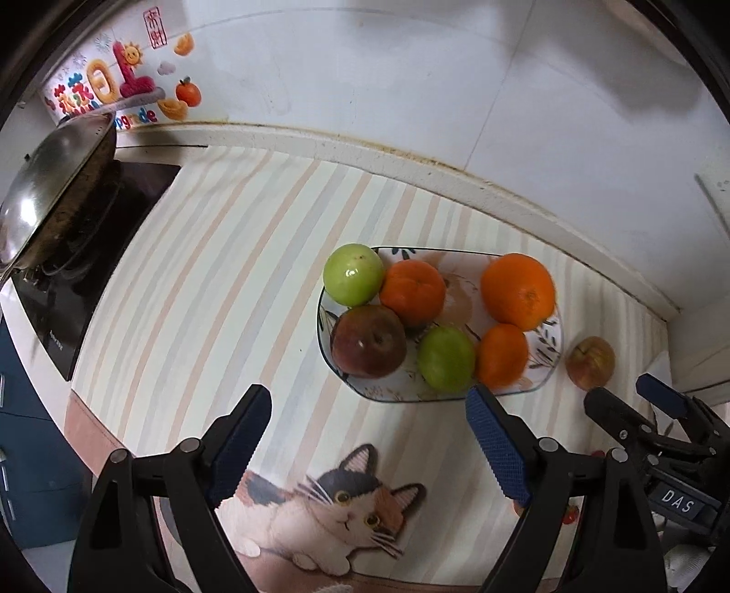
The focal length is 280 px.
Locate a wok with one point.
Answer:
[50,192]

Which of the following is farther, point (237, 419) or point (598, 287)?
point (598, 287)

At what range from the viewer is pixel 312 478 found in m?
0.233

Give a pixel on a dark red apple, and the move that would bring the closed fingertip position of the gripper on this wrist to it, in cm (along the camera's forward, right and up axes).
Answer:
[368,342], offset (8.4, 0.2, 0.9)

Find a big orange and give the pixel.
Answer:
(518, 292)

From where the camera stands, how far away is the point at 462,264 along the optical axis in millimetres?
297

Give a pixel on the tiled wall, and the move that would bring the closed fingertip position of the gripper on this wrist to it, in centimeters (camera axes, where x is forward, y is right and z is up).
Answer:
(411, 91), offset (10.5, 4.9, 27.2)

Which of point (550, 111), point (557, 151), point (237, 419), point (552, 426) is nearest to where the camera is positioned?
point (237, 419)

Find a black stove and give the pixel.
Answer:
[91,256]

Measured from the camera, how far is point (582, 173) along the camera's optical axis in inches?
9.08

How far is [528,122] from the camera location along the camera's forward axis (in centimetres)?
21.2

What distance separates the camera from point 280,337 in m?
0.278

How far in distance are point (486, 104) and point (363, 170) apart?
7.68 inches

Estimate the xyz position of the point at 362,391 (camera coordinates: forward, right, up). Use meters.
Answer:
(0.239, -0.004, -0.072)

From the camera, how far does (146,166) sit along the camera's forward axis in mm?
355

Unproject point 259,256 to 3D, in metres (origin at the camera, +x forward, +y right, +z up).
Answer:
(0.307, -0.126, 0.062)

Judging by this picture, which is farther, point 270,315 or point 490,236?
point 490,236

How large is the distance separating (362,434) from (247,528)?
0.168 m

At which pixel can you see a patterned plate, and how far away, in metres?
[545, 367], 0.260 metres

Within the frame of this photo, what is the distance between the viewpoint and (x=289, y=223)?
0.324 meters

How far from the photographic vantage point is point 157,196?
33.1 centimetres

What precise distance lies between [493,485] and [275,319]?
0.974 ft

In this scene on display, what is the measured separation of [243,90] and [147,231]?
0.247 meters
